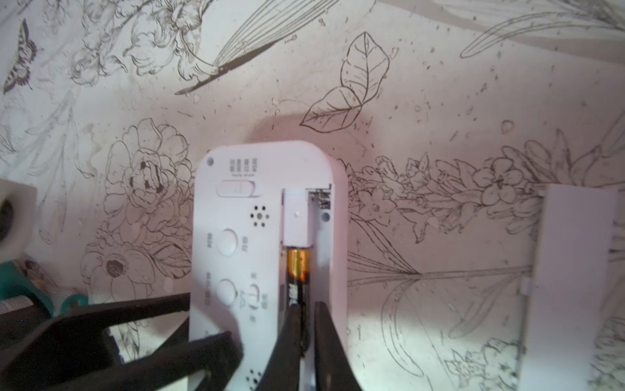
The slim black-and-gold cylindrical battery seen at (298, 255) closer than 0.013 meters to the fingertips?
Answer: no
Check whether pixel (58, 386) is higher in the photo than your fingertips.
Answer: no
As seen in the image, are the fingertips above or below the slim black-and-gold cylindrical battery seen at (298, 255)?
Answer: below
